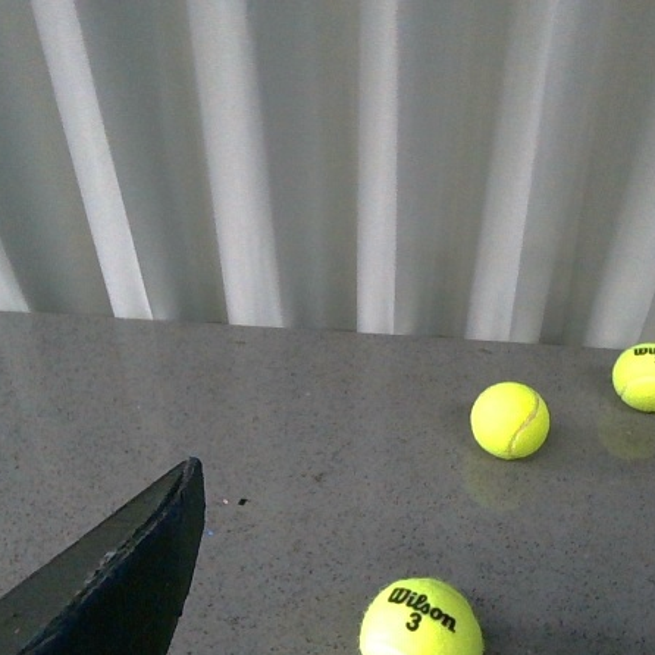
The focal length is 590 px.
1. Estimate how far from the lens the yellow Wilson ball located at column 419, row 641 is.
around 303 millimeters
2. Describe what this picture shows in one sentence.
Three yellow-green tennis balls sit on a speckled grey surface in front of a pale ridged wall, with a dark gripper part at the lower left.
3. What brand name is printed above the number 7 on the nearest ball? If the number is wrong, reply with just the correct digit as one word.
3
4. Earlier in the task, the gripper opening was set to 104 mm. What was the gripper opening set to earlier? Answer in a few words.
104 mm
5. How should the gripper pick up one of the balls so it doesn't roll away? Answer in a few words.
Center the jaws, then close gently.
